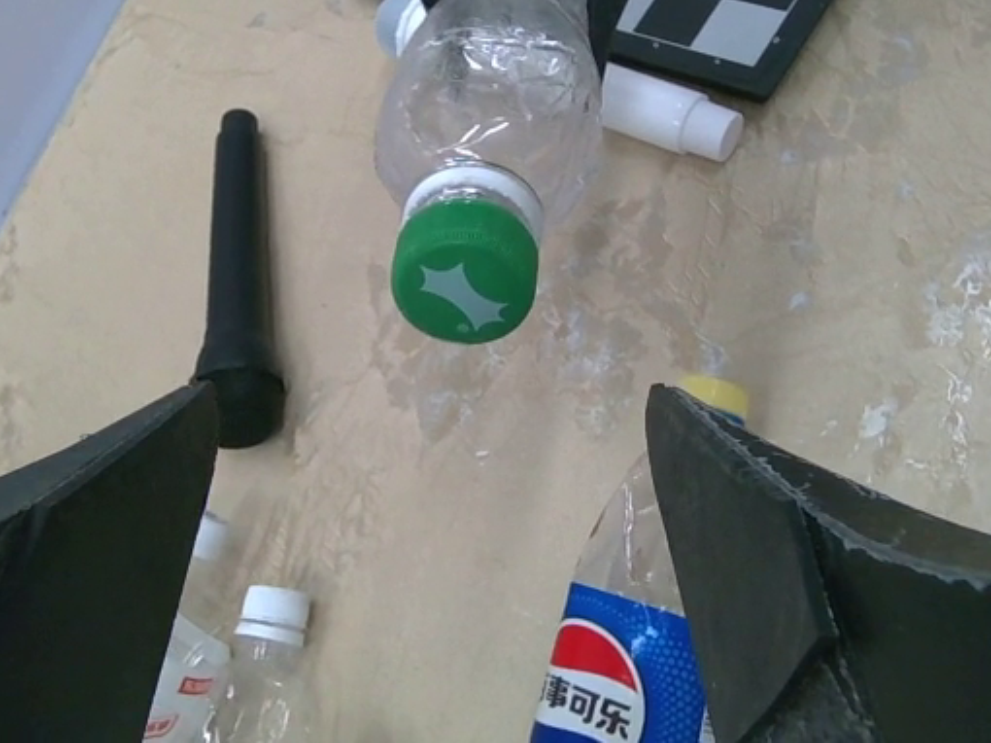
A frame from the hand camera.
Would denying that the black microphone is to the left of the green cap seen at (465, 255) be a mistake?
(A) yes
(B) no
=> A
To touch the green cap seen at (465, 255), would the camera have to travel farther than the black microphone is from it?
(A) yes
(B) no
=> B
If a laser dot intended for the black microphone fell on the green cap seen at (465, 255), would the dot be off to the right or left of where it should be?
(A) right
(B) left
=> A
Using a camera frame where z increases straight out from the lens, is the z value of the black microphone smaller than that of the green cap seen at (465, 255)?
(A) yes
(B) no
=> B
